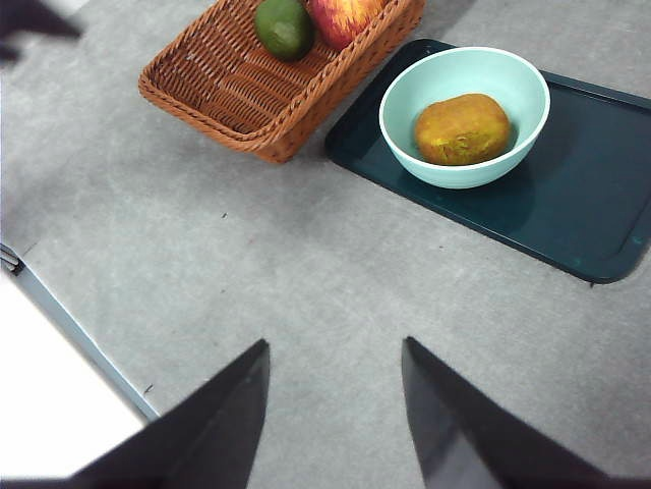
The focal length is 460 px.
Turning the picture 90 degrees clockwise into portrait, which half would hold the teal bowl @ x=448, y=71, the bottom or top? bottom
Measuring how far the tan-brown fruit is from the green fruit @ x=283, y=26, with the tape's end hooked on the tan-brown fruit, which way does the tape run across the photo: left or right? left
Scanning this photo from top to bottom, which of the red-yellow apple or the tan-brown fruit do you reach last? the tan-brown fruit
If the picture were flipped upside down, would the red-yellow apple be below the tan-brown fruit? yes
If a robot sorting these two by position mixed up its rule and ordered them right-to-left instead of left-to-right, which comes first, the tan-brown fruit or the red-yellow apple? the tan-brown fruit
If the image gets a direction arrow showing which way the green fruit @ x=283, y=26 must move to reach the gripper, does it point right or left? right
